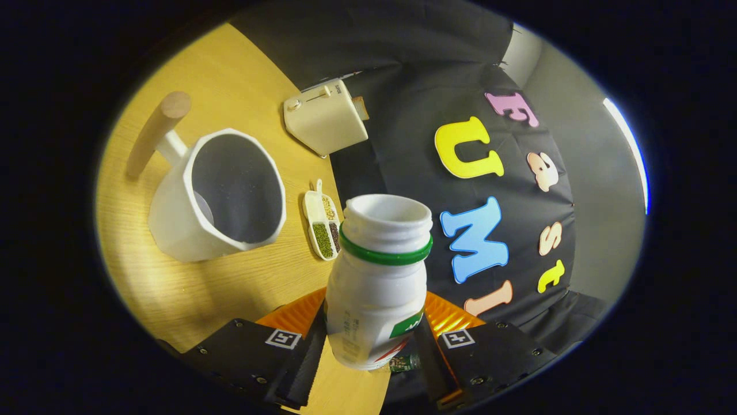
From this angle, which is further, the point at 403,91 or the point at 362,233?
the point at 403,91

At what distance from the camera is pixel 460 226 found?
0.730m

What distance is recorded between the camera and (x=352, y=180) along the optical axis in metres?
0.808

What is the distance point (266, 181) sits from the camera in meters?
0.129

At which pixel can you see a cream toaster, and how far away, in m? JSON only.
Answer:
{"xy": [326, 118], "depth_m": 0.407}

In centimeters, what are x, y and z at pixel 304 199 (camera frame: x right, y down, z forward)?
(-14.1, -3.8, 37.1)

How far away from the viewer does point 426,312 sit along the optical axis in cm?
10.1

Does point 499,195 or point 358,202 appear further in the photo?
point 499,195

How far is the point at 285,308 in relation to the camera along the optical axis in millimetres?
100

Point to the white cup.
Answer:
[221,196]

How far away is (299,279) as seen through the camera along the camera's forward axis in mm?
272

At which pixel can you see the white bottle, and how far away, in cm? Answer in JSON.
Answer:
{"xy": [377, 282], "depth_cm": 8.1}

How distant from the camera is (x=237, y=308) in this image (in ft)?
0.442

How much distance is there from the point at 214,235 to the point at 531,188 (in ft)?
3.549

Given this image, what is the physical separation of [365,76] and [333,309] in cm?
126.2

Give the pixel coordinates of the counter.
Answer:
[190,288]

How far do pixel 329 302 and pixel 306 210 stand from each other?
298mm

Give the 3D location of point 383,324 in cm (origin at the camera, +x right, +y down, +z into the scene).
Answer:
(0.5, 6.5, 8.2)

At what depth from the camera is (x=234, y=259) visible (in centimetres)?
16.5

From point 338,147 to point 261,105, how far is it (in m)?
0.318

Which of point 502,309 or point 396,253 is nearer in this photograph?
point 396,253
